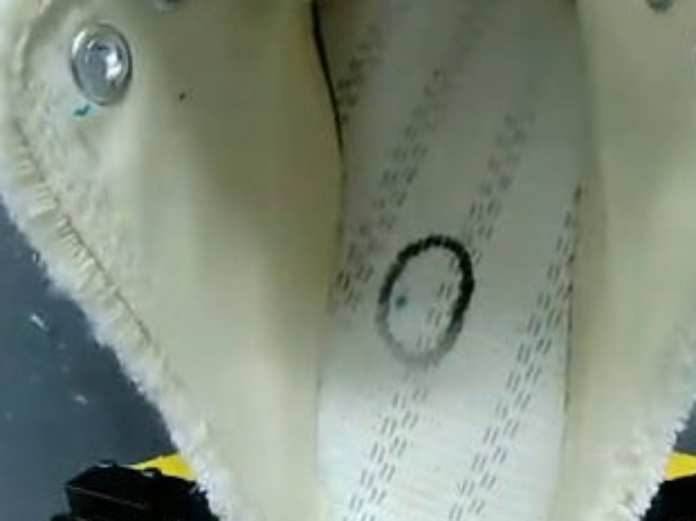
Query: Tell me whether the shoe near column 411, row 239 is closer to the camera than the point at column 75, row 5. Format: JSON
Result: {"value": false}
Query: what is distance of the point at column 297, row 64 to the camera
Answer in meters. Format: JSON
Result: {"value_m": 0.103}
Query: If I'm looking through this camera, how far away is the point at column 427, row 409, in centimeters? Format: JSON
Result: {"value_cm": 11.3}
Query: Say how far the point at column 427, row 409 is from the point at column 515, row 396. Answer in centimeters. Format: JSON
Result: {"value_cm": 2.2}
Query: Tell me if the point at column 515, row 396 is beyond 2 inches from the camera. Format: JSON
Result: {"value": true}
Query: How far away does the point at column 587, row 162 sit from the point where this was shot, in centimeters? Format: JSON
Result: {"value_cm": 11.4}
